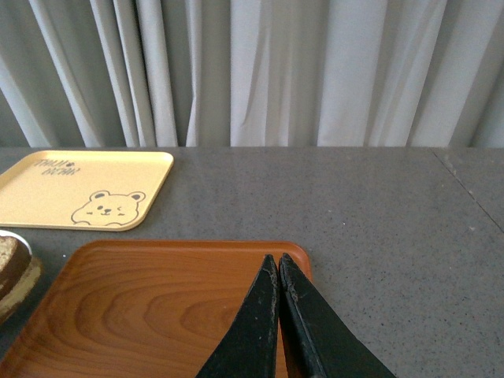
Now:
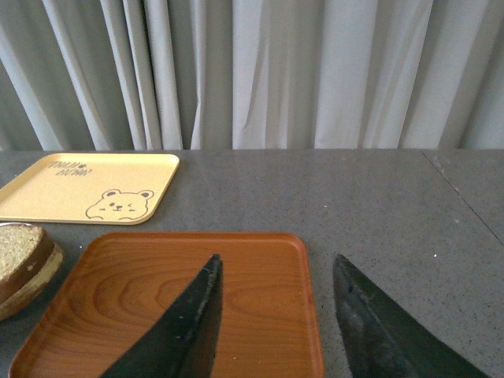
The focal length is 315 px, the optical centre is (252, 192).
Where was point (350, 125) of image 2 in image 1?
[355, 122]
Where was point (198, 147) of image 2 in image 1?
[193, 144]
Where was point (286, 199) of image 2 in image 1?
[287, 203]
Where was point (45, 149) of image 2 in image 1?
[32, 145]
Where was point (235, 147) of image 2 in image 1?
[233, 144]
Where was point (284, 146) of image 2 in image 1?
[285, 144]
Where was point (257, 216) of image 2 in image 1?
[257, 222]
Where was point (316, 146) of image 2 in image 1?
[320, 144]
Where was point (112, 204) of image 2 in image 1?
[100, 207]
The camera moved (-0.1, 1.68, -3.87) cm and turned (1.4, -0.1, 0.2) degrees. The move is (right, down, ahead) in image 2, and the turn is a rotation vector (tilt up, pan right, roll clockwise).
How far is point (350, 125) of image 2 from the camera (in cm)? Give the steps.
Match in image 1: (355, 122)
Lens distortion: small
With the camera's turn undone = (355, 122) rotated by (-1.4, 0.1, -0.2) degrees = (355, 130)
Disparity in x = 355 - 350 = 5 px, too small to triangulate
Depth ≈ 64.4 cm
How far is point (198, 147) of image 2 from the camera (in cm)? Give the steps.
Match in image 1: (193, 144)
Lens distortion: small
With the camera's turn undone = (193, 144) rotated by (-1.4, 0.1, -0.2) degrees = (194, 152)
Disparity in y = 152 - 147 = 5 px, too small to triangulate
Depth ≈ 70.6 cm
